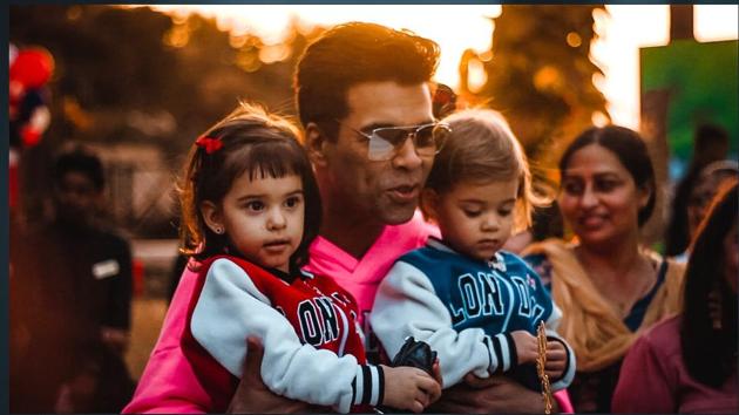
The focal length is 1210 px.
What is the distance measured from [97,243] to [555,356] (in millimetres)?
2233

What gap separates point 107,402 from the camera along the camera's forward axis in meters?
3.98

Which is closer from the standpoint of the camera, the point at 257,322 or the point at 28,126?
the point at 257,322

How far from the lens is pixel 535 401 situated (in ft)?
10.5

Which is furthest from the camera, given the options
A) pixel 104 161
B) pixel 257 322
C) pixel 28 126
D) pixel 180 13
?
pixel 28 126

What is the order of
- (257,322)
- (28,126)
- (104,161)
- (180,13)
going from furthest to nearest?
(28,126), (104,161), (180,13), (257,322)

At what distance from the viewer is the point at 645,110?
3.95 metres

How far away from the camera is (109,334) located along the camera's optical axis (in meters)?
4.29

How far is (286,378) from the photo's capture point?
2.80 meters

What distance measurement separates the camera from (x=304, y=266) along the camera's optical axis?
9.89 ft

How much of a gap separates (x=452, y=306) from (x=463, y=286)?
0.21ft

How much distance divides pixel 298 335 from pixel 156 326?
33.3 inches

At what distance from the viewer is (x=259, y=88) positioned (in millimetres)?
3432

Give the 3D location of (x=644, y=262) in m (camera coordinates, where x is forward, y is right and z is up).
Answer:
(3.91, 0.89, -0.18)

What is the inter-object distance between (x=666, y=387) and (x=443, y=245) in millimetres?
1042

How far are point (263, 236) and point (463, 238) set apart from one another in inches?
22.5

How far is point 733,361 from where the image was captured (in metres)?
3.74

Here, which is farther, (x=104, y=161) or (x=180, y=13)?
(x=104, y=161)

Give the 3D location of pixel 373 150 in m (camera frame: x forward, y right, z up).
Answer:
(3.06, 0.01, 0.14)

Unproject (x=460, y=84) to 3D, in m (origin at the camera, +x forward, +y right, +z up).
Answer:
(3.39, 0.26, 0.34)

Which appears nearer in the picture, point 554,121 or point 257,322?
point 257,322

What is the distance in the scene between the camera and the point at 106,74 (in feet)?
17.7

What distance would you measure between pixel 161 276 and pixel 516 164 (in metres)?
2.02
